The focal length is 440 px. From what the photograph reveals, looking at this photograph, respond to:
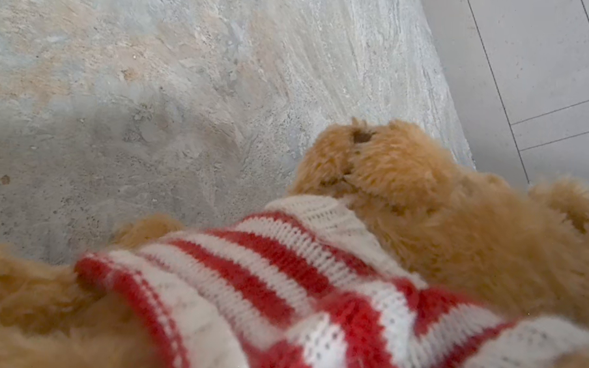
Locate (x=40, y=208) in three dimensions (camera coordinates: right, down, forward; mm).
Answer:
(-114, 10, 183)

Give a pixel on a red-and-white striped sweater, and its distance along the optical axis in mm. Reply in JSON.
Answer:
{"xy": [314, 323], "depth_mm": 89}

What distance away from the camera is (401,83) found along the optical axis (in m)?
0.530

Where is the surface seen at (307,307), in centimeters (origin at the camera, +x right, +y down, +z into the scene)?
(0.2, 2.5, 9.8)

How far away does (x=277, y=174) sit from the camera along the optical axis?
1.037 feet

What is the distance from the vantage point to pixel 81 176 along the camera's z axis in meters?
0.201

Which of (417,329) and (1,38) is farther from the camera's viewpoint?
(1,38)

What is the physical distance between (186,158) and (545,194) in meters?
0.176

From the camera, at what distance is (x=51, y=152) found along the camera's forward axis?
191 millimetres

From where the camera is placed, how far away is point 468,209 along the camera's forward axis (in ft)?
0.497

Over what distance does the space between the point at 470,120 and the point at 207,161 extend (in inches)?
22.23

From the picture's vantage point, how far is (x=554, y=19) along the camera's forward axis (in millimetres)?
639

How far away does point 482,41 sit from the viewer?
0.692 m

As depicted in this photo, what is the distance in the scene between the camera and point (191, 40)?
278 mm

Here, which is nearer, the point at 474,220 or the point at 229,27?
the point at 474,220

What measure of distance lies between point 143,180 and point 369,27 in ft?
1.175

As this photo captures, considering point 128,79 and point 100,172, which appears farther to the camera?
point 128,79

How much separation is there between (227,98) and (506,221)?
0.634 ft
